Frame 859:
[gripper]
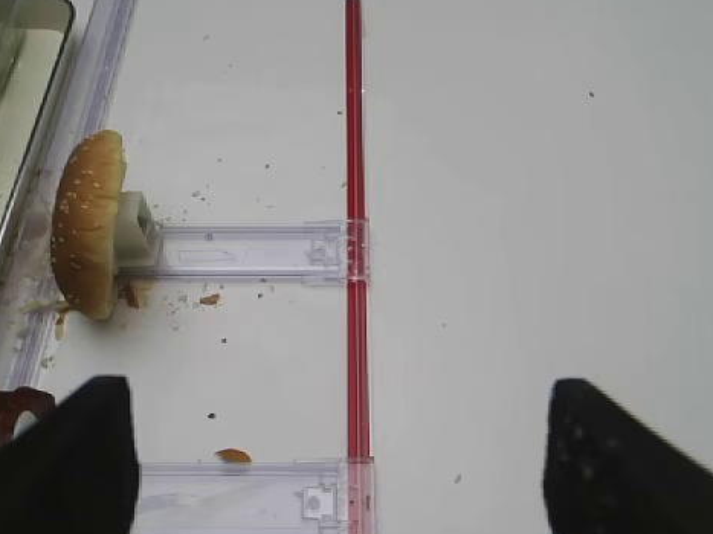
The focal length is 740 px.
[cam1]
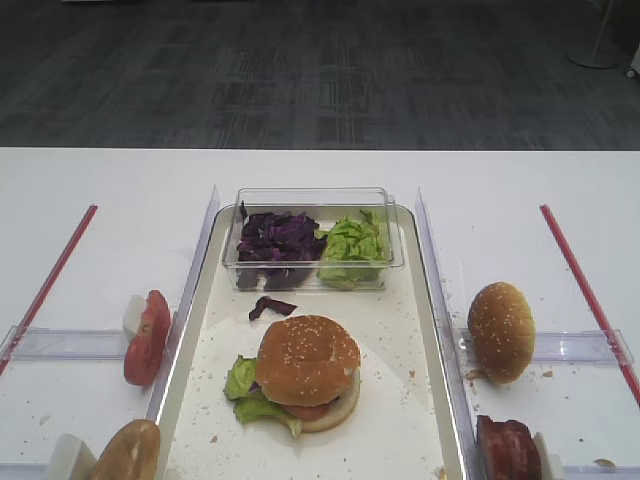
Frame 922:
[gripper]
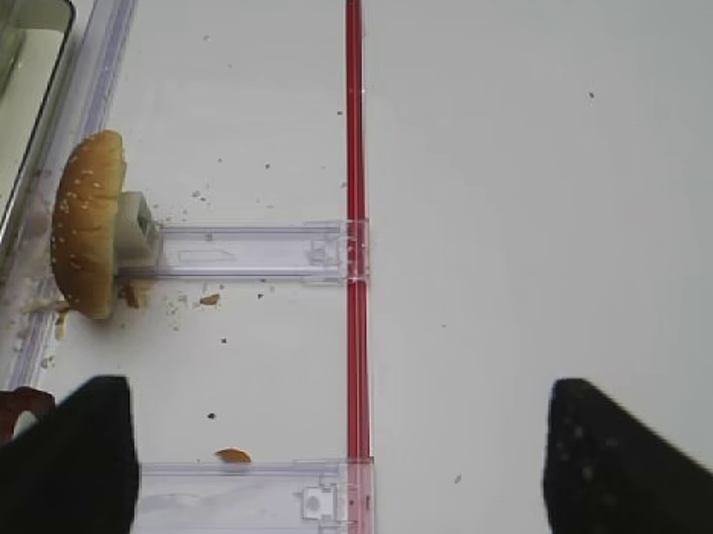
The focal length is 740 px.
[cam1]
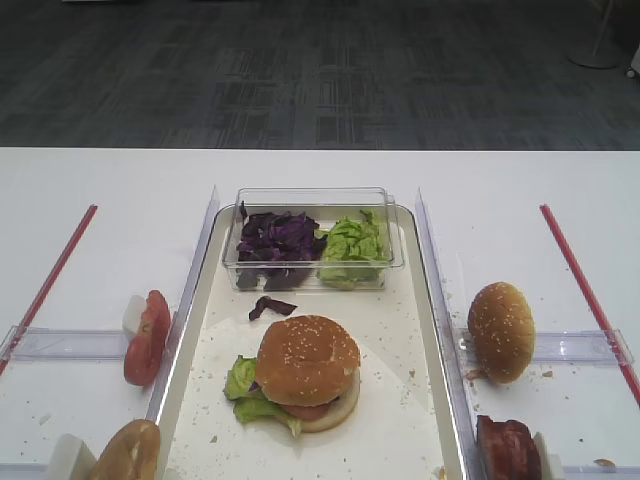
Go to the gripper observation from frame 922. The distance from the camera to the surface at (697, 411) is three hundred sixty-five millimetres.
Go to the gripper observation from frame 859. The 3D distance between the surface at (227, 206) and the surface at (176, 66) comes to one hundred twenty-nine millimetres.
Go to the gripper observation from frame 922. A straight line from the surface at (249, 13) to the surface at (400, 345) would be two hundred eighty-four millimetres long.
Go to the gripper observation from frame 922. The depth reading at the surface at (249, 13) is five hundred twenty-seven millimetres.
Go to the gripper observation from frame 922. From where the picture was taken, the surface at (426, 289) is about four hundred millimetres away.
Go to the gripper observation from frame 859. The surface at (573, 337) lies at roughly three hundred eighty-five millimetres from the camera.
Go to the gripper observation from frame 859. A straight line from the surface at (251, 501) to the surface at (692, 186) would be three hundred five millimetres long.
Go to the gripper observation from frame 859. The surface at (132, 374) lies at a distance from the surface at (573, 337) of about two hundred twenty-two millimetres.
